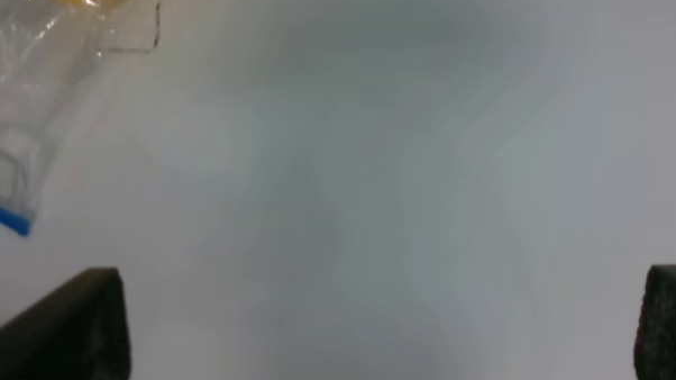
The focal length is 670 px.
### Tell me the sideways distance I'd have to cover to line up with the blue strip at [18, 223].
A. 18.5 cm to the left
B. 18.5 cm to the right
A

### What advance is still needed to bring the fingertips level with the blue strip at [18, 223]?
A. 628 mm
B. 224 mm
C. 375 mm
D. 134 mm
B

